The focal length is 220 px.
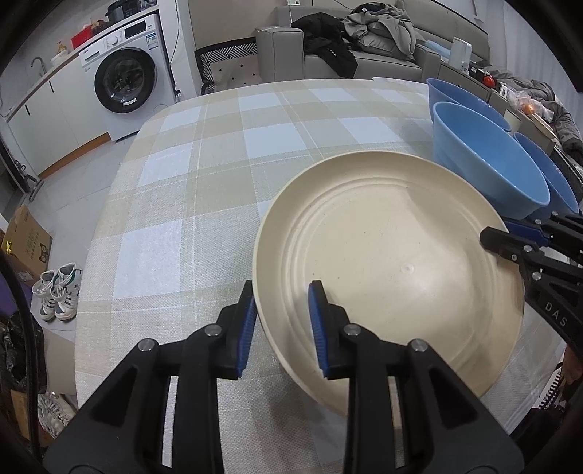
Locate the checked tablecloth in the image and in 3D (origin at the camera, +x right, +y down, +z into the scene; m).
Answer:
(204, 175), at (-0.105, -0.075, 0.285)

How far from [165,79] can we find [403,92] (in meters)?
1.833

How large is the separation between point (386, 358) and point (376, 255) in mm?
112

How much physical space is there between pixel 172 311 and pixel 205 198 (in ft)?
0.459

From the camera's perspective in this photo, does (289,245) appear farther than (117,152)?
No

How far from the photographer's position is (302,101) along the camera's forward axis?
16.73 inches

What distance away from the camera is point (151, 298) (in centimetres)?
18.4

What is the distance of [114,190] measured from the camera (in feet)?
0.952

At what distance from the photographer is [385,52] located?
5.107ft

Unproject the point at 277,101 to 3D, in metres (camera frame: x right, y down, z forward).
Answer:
(-0.010, -0.286, 0.435)

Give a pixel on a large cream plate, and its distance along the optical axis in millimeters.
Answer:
(386, 263), 165 millimeters

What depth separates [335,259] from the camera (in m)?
0.163

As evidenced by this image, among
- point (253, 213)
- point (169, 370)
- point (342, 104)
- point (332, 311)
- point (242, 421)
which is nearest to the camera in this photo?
point (169, 370)

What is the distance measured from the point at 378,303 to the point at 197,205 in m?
0.217

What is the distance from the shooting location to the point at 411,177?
18.5cm

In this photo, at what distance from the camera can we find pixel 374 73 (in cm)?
154.2

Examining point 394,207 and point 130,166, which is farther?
point 130,166

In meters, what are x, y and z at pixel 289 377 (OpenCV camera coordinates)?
(0.006, 0.111, 0.144)

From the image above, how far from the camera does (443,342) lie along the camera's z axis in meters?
0.130
